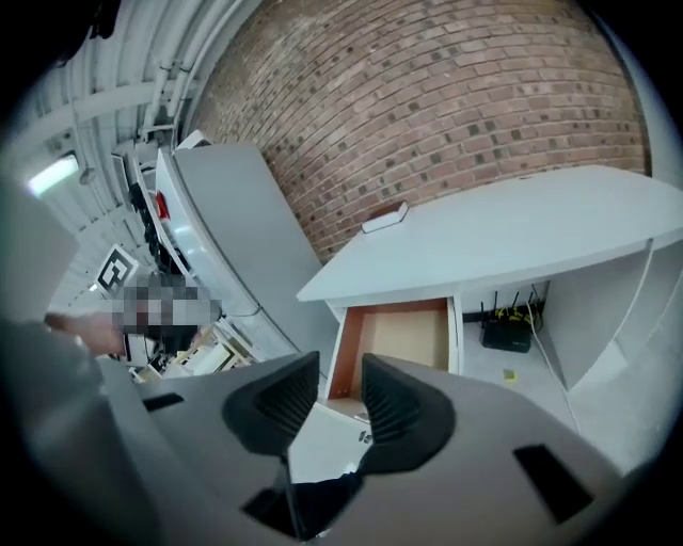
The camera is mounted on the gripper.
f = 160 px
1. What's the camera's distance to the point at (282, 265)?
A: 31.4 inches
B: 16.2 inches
A
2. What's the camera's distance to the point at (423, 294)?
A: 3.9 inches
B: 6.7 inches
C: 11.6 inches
C
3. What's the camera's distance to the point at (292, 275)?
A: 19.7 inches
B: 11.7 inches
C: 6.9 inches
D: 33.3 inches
D
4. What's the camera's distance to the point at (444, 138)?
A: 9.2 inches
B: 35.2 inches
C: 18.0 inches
C
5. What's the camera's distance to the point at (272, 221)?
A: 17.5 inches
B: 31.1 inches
B
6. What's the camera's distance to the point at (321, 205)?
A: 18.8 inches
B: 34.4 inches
B
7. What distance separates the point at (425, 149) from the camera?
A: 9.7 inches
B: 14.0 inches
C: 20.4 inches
C
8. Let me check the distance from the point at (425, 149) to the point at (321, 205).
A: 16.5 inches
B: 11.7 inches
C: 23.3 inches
C
